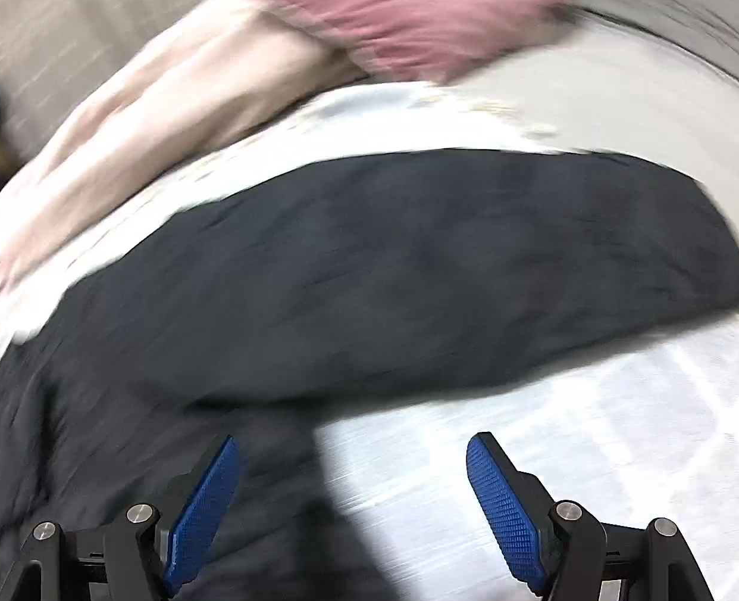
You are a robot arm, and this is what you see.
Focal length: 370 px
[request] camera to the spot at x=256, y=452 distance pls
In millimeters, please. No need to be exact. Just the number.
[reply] 159
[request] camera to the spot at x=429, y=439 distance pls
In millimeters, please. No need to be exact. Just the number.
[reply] 161
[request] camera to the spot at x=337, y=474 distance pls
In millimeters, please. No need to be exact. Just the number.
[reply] 161
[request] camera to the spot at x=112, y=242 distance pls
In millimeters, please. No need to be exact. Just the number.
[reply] 412
